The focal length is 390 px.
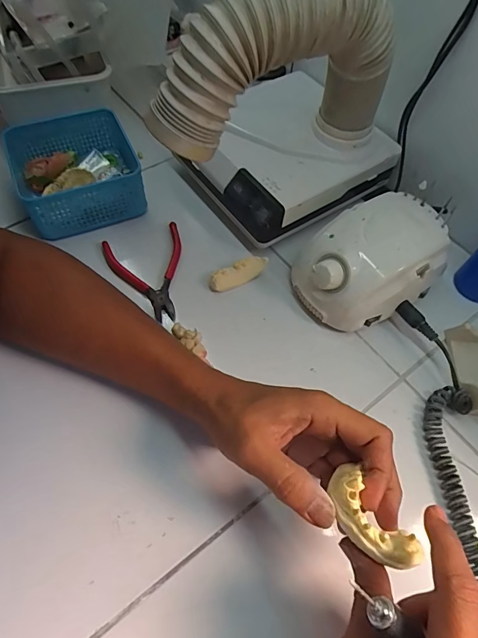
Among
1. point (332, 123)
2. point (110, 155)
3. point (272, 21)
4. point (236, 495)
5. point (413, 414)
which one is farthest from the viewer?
point (110, 155)

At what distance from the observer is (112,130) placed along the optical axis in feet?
1.506

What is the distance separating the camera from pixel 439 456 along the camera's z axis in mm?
341

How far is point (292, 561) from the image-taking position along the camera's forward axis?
301mm

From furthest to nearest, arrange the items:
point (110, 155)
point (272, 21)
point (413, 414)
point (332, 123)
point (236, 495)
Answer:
1. point (110, 155)
2. point (332, 123)
3. point (413, 414)
4. point (236, 495)
5. point (272, 21)

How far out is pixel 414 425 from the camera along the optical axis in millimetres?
363

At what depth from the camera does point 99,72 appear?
0.454 m

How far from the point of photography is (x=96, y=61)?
45.4cm

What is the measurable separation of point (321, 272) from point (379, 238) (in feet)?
0.215

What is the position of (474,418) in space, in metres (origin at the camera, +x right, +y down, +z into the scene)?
(0.223, 0.094, 0.369)

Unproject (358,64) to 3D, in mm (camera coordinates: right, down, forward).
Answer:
(104, -222, 339)

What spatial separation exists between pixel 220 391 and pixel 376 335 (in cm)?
21.3

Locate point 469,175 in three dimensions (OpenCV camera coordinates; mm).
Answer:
(326, -202, 553)

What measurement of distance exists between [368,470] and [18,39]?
22.61 inches

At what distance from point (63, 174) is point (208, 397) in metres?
0.306

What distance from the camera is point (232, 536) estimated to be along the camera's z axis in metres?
0.307

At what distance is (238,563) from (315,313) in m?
0.233

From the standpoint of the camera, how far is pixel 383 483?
25.5 centimetres

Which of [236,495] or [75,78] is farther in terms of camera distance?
[75,78]

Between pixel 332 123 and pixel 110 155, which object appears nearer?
pixel 332 123

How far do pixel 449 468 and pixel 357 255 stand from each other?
0.203 meters

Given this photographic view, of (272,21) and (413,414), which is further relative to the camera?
(413,414)

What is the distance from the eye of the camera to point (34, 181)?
434 mm
